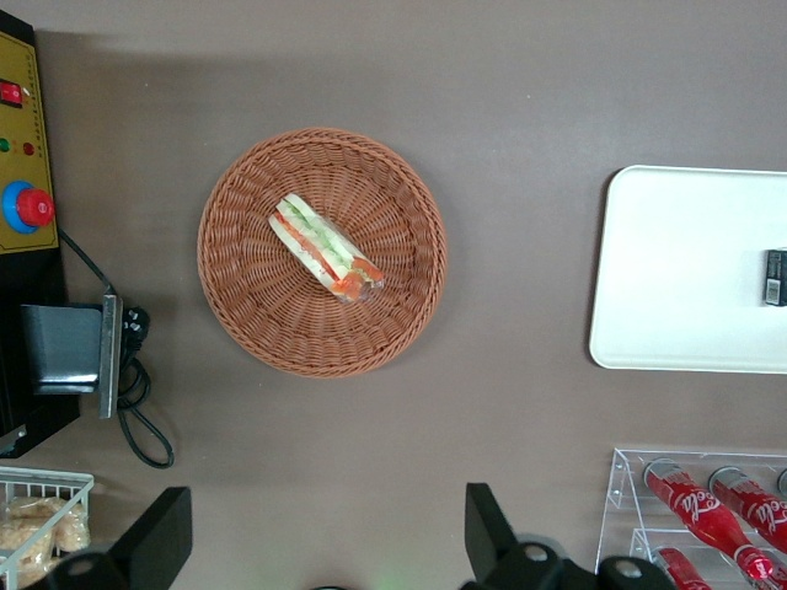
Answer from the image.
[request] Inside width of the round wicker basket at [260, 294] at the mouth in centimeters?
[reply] Around 27cm
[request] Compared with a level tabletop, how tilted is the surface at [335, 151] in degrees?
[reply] Around 60 degrees
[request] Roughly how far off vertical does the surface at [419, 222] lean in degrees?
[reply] Around 34 degrees
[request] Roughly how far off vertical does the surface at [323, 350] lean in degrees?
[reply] Around 42 degrees
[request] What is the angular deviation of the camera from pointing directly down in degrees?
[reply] Around 11 degrees
